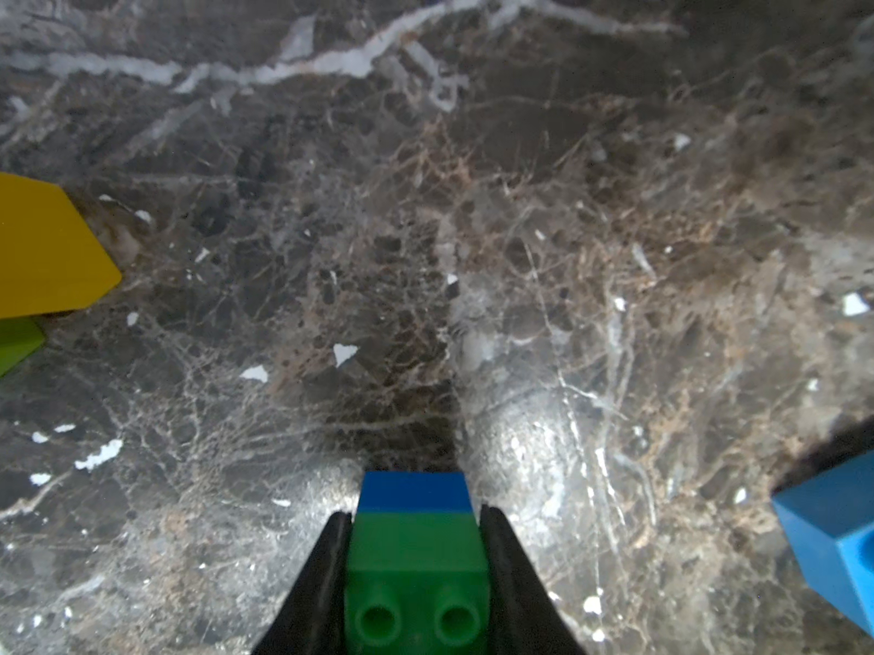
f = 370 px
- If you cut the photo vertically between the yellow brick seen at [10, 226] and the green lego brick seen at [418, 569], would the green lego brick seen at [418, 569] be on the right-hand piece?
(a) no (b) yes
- b
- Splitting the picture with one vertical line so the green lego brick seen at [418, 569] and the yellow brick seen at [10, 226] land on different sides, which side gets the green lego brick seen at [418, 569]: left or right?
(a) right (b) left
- a
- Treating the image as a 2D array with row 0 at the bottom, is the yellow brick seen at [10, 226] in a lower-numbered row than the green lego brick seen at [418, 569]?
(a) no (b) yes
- a
